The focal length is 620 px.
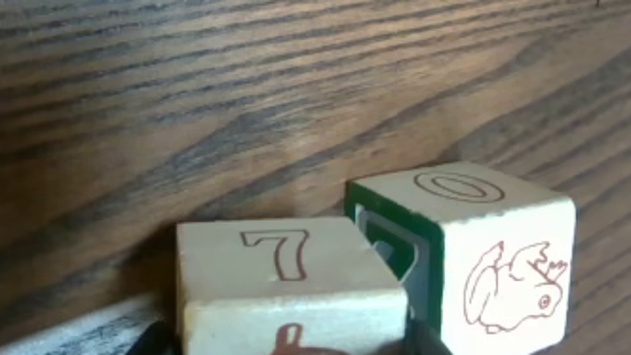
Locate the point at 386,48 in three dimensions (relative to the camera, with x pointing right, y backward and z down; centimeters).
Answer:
(1.4, -12.2, -2.6)

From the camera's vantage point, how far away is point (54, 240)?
0.328 ft

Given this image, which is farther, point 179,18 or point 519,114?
point 519,114

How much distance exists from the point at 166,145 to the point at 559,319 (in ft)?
0.260

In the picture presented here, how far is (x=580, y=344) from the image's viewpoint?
0.177 meters

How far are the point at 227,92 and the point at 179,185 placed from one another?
1.8 centimetres

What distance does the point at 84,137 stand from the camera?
9.8cm

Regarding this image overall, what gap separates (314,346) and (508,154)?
8.1 cm

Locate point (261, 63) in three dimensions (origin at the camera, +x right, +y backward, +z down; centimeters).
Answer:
(-1.0, -11.0, -2.1)

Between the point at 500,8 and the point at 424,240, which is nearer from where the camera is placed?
the point at 424,240

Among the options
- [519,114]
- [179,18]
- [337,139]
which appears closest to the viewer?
[179,18]

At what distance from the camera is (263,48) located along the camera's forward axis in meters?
0.110

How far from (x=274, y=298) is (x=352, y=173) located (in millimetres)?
47

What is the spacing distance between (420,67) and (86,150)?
68mm

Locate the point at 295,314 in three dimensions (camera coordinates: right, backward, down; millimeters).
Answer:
(-3, -84, 18)

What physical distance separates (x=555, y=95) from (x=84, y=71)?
0.108m

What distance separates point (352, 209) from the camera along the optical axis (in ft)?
0.405

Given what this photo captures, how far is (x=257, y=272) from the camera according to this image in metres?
0.091

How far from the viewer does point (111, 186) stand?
4.03 inches

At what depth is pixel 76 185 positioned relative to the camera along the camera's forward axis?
0.100 metres

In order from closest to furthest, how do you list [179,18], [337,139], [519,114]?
[179,18] → [337,139] → [519,114]

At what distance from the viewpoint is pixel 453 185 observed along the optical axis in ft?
0.397
